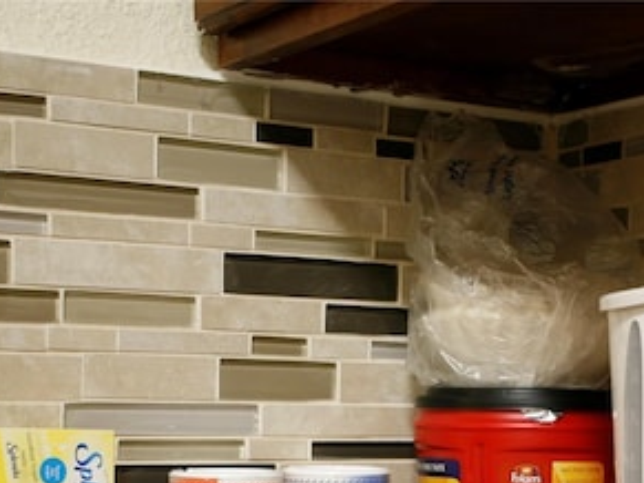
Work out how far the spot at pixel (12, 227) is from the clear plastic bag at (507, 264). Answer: 0.31 m
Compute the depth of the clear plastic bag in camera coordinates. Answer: 1.38 m
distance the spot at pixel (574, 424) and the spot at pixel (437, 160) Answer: 0.22 m
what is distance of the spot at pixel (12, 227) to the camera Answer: 1.30 m
